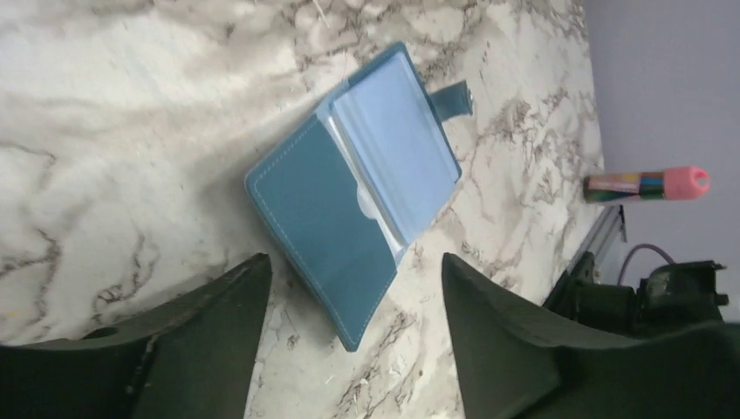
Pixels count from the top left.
- Which is nearest the camera out of the surface at x=30, y=200 and the surface at x=213, y=226?
- The surface at x=30, y=200, it seems.
- What's the z-distance of the surface at x=238, y=171 from the camera?
- About 6.3 inches.
- is the surface at x=631, y=183 nearer to camera compared to the surface at x=164, y=20
True or false?
- False.
- Tell me the distance from the camera to the surface at x=219, y=175.
- It's 6.1 inches away.
- From where this photo was taken, how far away is the surface at x=123, y=230?
- The camera is 5.1 inches from the surface at x=123, y=230.
- For the log: distance between the surface at x=30, y=200 and the surface at x=238, y=171?
- Roughly 2.7 inches in a straight line.
